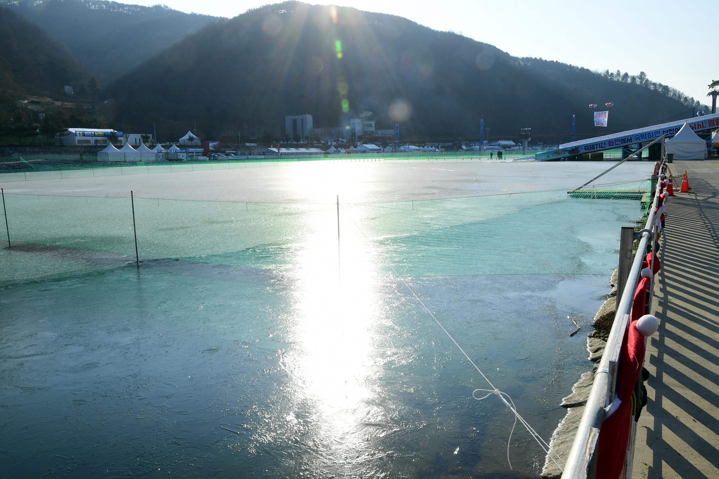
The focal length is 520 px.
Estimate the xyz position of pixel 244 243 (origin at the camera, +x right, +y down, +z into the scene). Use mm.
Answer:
(-2728, 91, 12352)

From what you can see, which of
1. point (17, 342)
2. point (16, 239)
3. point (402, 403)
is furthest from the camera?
point (16, 239)

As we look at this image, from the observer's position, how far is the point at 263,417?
4457 millimetres

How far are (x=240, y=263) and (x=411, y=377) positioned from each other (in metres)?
6.00

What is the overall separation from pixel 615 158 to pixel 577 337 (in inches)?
2743

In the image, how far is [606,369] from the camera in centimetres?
183

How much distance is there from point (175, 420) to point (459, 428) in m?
2.38

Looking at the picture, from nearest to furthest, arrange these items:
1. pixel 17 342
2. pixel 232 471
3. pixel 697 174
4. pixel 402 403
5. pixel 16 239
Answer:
1. pixel 232 471
2. pixel 402 403
3. pixel 17 342
4. pixel 16 239
5. pixel 697 174

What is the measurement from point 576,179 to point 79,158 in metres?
63.4

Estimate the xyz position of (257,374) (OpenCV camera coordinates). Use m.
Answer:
(-1.03, 1.37, 5.26)

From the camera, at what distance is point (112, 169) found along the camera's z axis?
54.5m

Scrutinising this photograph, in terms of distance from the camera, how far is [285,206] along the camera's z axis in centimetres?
1948

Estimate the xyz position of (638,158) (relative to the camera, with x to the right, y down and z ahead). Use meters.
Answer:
(33.72, -9.78, 62.94)

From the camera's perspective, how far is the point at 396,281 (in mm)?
8711

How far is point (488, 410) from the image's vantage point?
4512 mm

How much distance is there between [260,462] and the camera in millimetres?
3824

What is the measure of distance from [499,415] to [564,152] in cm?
6768

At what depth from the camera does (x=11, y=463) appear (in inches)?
152

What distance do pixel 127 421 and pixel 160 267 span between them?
19.9ft

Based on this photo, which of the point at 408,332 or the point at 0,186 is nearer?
the point at 408,332

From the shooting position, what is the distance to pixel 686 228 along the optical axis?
1231 cm

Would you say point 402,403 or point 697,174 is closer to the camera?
point 402,403
